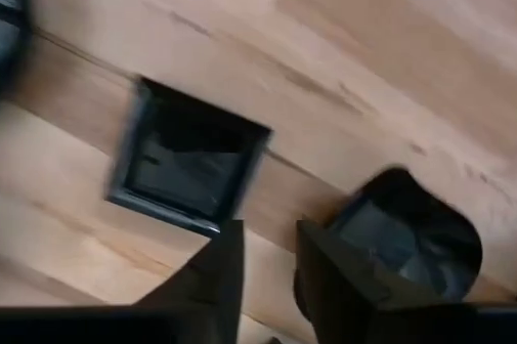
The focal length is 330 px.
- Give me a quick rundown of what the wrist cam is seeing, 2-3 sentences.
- The camera is looking at a light wooden surface with a dark square dish-like item near the middle left and a dark, rounded container-like item at the lower right. Part of another dark object is cut off at the top left edge. Black gripper fingers come in from the bottom, and the image is somewhat blurry.
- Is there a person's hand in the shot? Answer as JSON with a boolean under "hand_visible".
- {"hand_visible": false}
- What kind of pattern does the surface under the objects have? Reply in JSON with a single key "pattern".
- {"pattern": "wood grain"}
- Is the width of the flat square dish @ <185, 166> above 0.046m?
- yes
